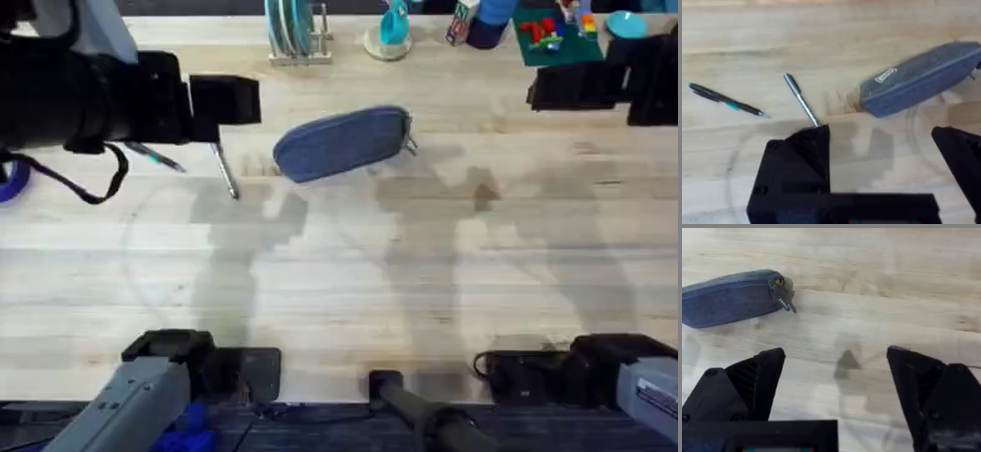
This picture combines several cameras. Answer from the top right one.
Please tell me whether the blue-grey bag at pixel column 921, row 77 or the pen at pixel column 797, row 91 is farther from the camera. pen
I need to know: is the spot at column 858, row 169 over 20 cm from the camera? Yes.
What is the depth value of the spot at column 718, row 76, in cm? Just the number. 40.6
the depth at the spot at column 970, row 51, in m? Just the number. 0.365
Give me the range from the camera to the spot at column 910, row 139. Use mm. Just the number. 432
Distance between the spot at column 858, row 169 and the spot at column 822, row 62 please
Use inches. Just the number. 8.3
